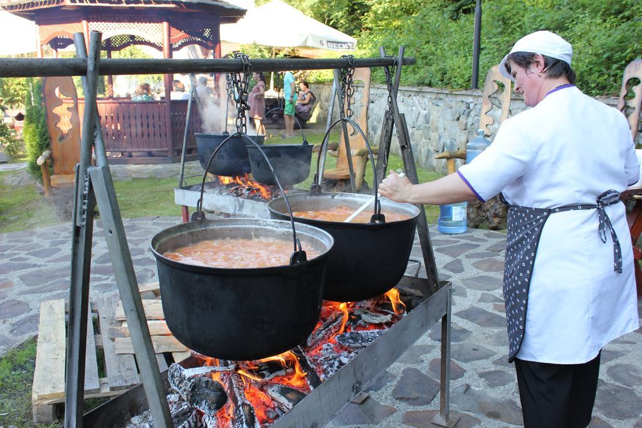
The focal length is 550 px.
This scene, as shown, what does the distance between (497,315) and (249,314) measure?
3.35 m

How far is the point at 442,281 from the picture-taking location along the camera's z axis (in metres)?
3.20

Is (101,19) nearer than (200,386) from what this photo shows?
No

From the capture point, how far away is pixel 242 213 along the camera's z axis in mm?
5551

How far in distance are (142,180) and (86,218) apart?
9.51 meters

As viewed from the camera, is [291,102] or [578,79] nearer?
[578,79]

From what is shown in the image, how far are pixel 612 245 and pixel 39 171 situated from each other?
9.30 m

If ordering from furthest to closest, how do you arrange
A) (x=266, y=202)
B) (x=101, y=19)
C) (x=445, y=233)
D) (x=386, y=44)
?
(x=386, y=44), (x=101, y=19), (x=445, y=233), (x=266, y=202)

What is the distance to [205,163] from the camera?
5703 millimetres

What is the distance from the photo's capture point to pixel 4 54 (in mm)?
17031

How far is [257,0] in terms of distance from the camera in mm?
31406

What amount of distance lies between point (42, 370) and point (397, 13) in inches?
701

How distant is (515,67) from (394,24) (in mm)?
16562

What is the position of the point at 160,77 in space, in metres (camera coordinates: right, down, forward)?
(-5.23, -4.45, 17.80)

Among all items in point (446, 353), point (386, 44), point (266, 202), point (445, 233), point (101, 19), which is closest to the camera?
point (446, 353)

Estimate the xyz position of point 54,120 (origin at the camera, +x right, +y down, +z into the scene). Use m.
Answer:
(-4.24, -1.49, 8.70)

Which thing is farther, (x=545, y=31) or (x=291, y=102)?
(x=291, y=102)

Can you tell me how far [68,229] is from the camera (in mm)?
7363

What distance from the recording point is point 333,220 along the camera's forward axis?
3.00m

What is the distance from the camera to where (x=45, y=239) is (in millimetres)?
6895

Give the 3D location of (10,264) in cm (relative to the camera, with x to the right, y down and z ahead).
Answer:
(-336, 54, 592)

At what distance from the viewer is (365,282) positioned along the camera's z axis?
256cm

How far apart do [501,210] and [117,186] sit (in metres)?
6.93
